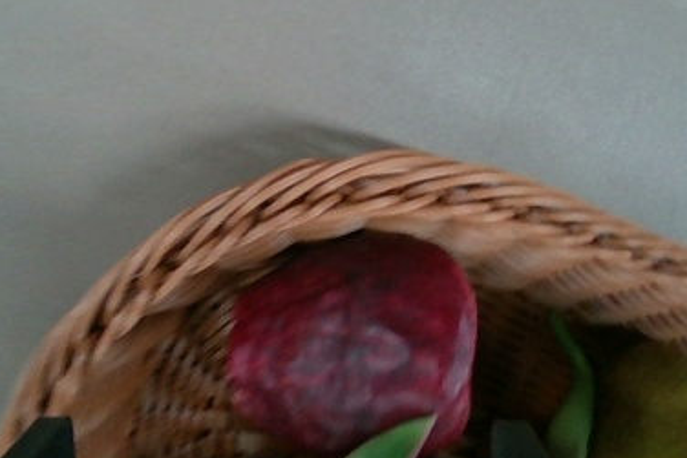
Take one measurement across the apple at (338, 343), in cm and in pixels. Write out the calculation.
True size ≈ 7.4 cm
Edges: (229, 343), (475, 343)
Size in pixels = 475 − 229 = 246 px
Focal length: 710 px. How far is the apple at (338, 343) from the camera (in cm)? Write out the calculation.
Depth = focal length × true size / size in pixels = 710 × 7.4 / 246 = 21.4 cm
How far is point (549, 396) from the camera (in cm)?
27.4
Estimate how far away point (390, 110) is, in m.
0.268
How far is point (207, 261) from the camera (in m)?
0.198
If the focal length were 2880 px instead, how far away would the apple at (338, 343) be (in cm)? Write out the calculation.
Depth = focal length × true size / size in pixels = 2880 × 7.4 / 246 = 86.6 cm
